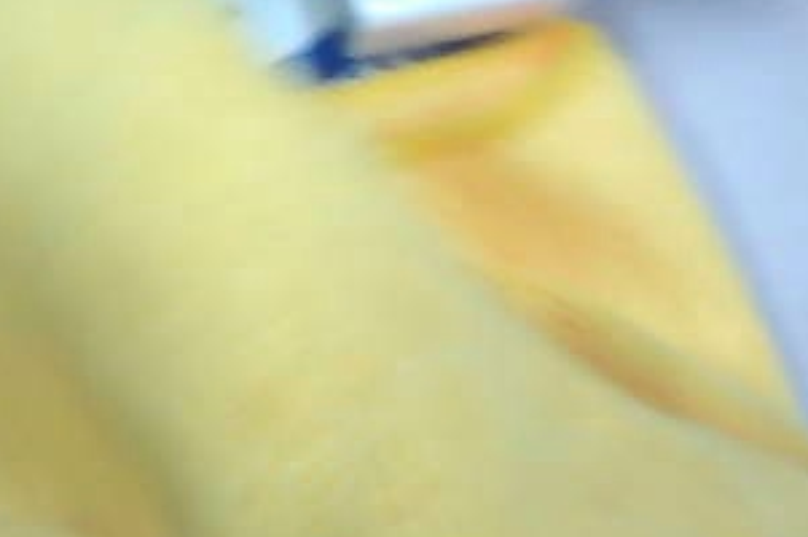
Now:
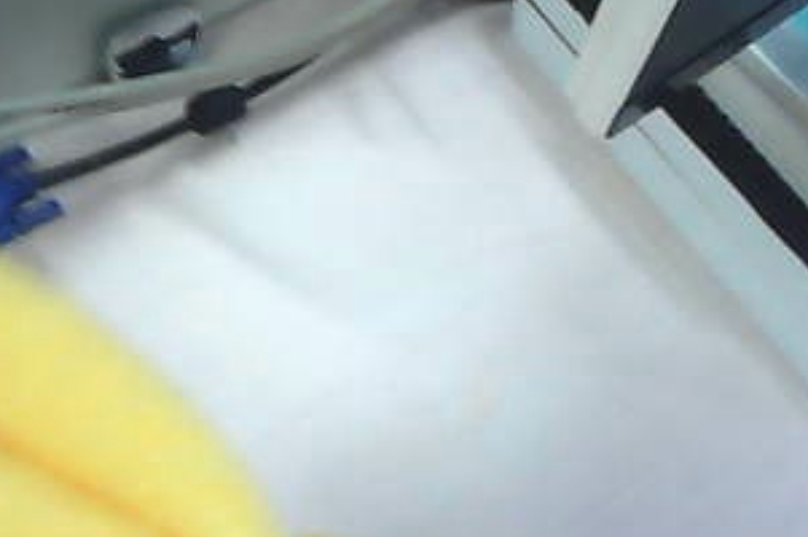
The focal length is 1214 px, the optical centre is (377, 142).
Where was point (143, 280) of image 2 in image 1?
[795, 121]
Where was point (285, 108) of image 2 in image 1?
out of view
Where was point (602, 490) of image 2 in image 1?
out of view
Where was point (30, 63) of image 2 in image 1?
out of view
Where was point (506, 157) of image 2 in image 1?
out of view
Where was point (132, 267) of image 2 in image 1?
[780, 90]
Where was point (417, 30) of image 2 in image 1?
out of view
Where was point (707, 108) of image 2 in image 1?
out of view
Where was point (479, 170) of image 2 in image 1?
out of view
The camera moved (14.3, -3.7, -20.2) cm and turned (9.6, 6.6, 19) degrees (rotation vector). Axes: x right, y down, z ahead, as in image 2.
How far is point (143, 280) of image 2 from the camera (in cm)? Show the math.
In image 1: (795, 121)
Lens distortion: small
Without the rotation = (795, 121) rotated by (-9.6, -6.6, -19) degrees = (651, 210)
Parallax in x = 651 - 143 = 508 px
Pixels from centre = 651 - 377 = 274 px
Depth = (focal length * move right - pixels from centre * move ahead) / parallax = (1214 * 14.3 - 274 * (-20.2)) / 508 = (17360.2 - (-5534.8)) / 508 = 22895 / 508 = 45.1 cm
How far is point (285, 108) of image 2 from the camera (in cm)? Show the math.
In image 1: out of view, so can't triangulate
Estimated depth ~ 49.9 cm
